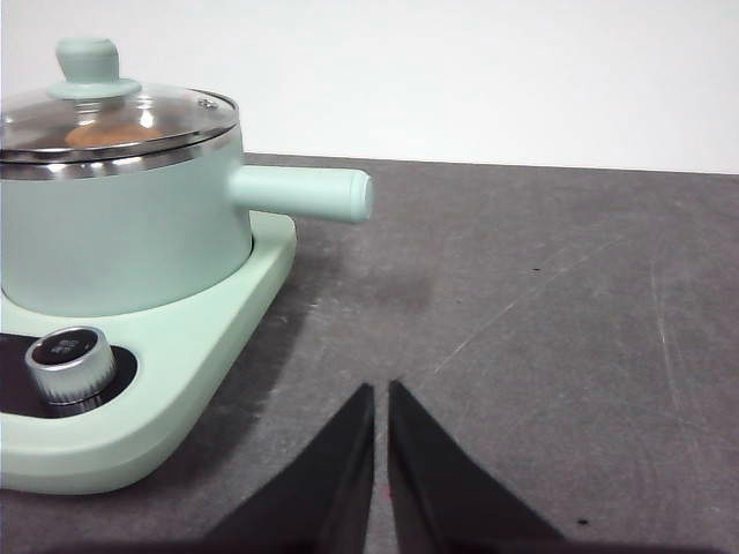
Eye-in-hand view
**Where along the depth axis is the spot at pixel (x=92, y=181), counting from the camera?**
26 centimetres.

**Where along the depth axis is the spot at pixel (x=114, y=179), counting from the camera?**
26 centimetres.

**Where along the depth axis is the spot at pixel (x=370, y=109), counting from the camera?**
70 centimetres.

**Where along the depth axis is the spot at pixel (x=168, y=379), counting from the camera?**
25 centimetres.

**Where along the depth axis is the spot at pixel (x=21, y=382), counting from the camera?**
24 centimetres.

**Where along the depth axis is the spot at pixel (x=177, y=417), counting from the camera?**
24 centimetres.

